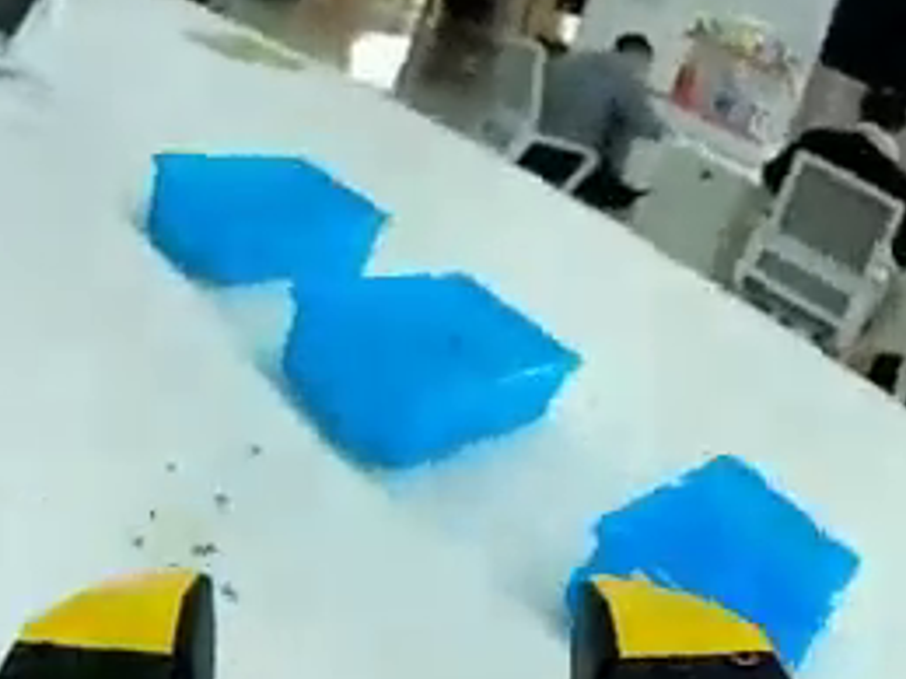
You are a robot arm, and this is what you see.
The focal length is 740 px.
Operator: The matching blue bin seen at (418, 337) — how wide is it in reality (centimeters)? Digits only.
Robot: 19.4
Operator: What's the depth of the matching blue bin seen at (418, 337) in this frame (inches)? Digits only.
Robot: 21.3
